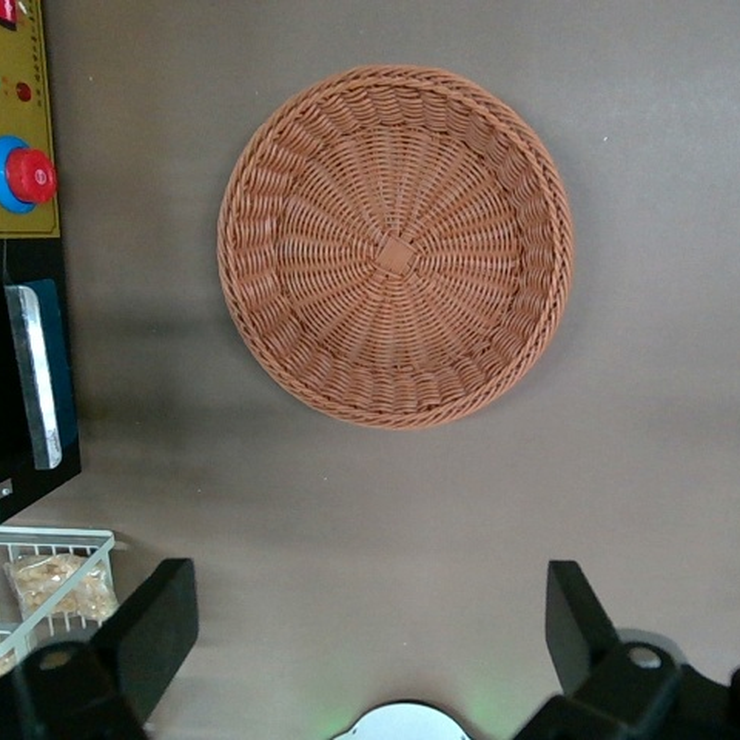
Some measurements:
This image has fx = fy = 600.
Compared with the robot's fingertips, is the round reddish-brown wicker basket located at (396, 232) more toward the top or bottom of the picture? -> top
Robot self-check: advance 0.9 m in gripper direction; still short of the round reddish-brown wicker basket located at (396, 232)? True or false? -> false
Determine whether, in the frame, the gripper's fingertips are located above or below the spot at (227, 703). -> above
